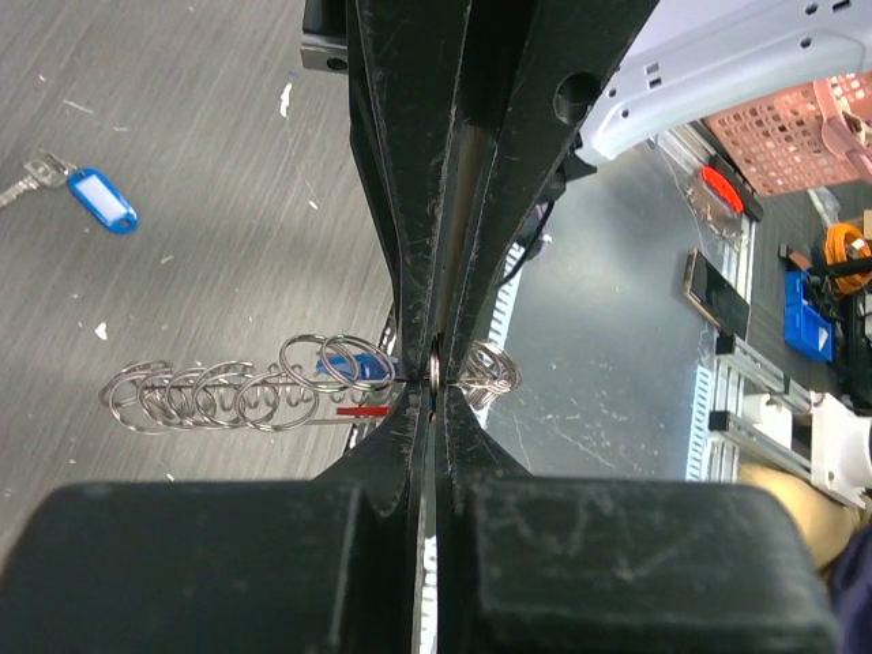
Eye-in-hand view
As a diptych made by cutting this image in two, which panel omits the blue tag seen at [89, 184], right or left?
Answer: Right.
A puck slides from the blue tag seen at [89, 184] horizontally toward the left border of the image. Will it go over the image's central vertical line?
Answer: No.
Moving the pink basket seen at [795, 139] away from the photo's centre by pushing: which side is the pusher on, right or left?
Answer: Left.
